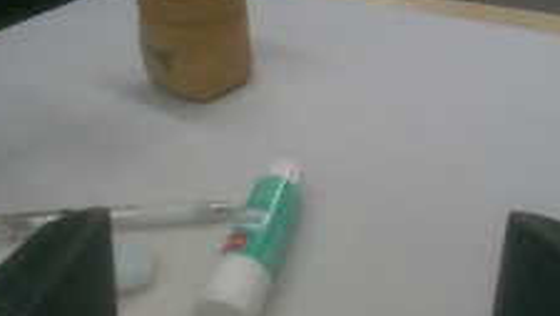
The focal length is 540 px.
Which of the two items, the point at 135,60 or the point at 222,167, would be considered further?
the point at 135,60

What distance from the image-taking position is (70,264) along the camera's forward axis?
77 millimetres

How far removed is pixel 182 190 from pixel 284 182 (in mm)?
70

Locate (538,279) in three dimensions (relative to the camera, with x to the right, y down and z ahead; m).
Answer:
(0.041, 0.020, 0.087)

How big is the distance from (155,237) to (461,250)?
14.8 cm

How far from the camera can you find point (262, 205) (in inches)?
9.73

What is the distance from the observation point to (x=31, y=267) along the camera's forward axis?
2.94 inches

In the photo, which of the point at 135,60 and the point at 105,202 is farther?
the point at 135,60

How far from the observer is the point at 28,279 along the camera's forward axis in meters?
0.07

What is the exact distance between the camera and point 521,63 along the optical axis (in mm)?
399

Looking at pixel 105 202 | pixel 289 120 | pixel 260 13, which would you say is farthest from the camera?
pixel 260 13

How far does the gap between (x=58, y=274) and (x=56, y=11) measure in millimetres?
568

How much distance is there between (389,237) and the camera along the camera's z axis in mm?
259

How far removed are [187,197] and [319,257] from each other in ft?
0.28

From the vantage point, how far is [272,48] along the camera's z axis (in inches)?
17.91

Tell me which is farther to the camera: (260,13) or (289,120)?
(260,13)

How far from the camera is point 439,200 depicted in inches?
11.03

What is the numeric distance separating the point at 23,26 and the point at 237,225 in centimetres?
42.0

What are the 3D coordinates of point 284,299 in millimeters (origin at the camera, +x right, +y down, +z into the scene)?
(2, 62, 231)

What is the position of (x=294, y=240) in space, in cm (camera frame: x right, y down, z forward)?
(0.7, 4.0, 26.3)

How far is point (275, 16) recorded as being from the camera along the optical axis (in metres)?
0.51

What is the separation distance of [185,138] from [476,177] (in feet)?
0.58

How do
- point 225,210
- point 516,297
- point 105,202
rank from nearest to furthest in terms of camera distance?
point 516,297 < point 225,210 < point 105,202
